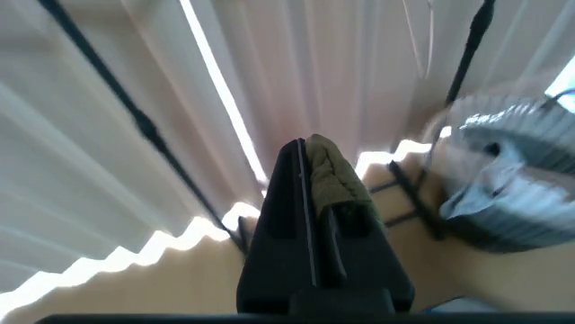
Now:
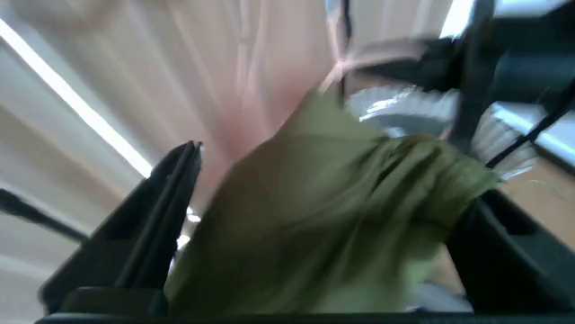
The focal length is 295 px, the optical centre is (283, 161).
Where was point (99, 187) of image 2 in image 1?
[197, 139]
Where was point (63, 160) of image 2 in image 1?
[177, 106]
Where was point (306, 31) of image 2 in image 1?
[428, 25]
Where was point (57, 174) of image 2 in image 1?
[170, 117]
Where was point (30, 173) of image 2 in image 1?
[152, 111]
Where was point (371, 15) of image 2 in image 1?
[502, 19]
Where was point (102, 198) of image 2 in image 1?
[197, 149]
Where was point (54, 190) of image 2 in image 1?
[165, 131]
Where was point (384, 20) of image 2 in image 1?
[516, 26]
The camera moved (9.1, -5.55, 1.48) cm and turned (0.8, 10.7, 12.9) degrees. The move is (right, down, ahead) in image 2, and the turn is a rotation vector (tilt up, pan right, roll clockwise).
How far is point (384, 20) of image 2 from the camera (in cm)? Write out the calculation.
Same point in image 1: (516, 26)
Lens distortion: small
Corrected for the turn = (516, 26) rotated by (-0.8, -10.7, -12.9) degrees = (407, 8)
Disparity in x = 407 - 384 = 23 px
Pixels from centre = 407 - 283 = 124 px
Depth = (focal length * move right - pixels from centre * move ahead) / disparity = (295 * 9.1 - 124 * 1.48) / 23 = (2684.5 - 183.52) / 23 = 2500.98 / 23 = 108.7 cm
